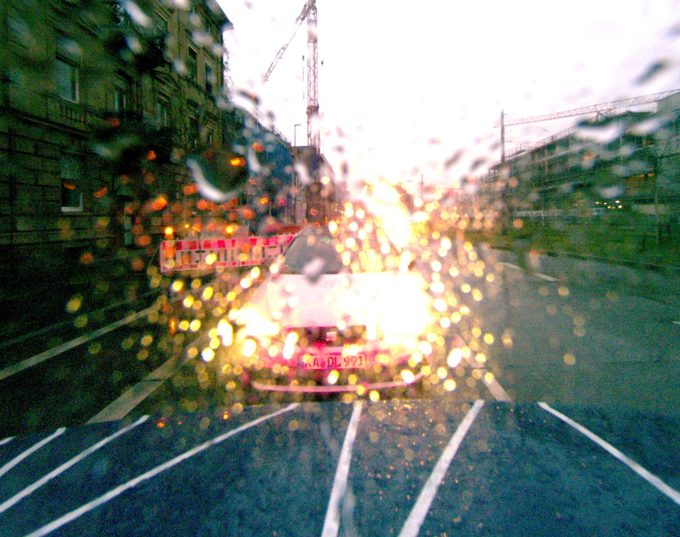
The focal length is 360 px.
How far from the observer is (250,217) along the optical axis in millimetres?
24801

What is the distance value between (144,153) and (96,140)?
190 cm

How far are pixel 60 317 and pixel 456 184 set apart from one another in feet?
133

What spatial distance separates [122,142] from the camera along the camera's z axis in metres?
12.7

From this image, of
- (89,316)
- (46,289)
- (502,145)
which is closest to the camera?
(89,316)

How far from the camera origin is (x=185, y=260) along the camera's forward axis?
10782 mm

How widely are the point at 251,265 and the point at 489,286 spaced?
23.3 ft

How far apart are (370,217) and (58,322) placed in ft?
47.0

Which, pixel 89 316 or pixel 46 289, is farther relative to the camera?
pixel 46 289

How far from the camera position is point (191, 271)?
10.9 metres

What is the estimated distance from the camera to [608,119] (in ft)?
200

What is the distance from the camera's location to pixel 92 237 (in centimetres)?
1278

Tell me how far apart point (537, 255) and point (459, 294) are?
22.5ft

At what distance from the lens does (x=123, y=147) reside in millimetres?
12889

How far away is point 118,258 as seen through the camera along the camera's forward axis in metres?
14.1

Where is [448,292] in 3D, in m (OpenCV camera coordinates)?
(2.37, 0.47, 7.63)

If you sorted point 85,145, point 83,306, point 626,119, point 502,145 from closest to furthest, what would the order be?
1. point 83,306
2. point 85,145
3. point 502,145
4. point 626,119

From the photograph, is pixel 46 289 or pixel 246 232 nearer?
pixel 46 289

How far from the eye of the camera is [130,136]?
12921 millimetres

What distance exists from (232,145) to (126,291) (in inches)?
645

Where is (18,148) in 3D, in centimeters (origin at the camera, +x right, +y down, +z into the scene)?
(-867, -331, 987)

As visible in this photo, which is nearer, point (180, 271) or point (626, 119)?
point (180, 271)

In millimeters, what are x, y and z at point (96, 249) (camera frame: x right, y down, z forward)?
(-8371, -773, 12936)
